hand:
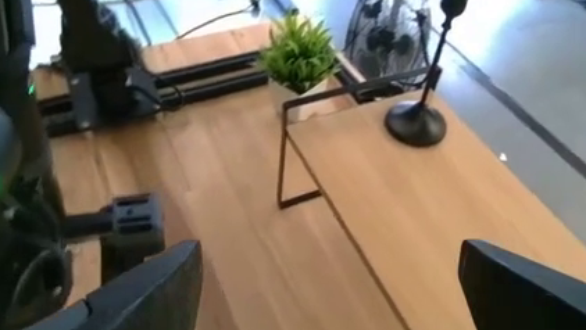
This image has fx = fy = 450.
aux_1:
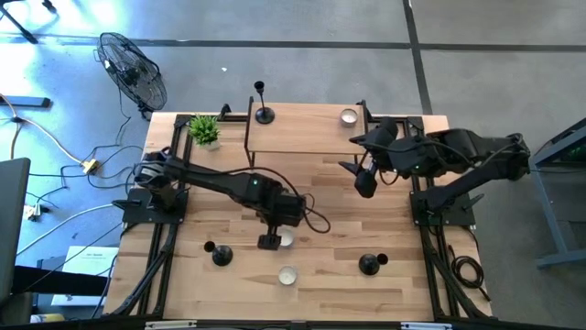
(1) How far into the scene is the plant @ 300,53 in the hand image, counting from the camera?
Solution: 0.631 meters
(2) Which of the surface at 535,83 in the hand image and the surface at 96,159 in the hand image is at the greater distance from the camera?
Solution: The surface at 535,83 in the hand image
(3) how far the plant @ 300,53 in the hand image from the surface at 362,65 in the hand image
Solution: 1.326 meters
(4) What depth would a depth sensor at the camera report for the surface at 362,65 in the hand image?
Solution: 1.899 meters
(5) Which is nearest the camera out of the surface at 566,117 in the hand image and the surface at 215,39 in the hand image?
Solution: The surface at 215,39 in the hand image
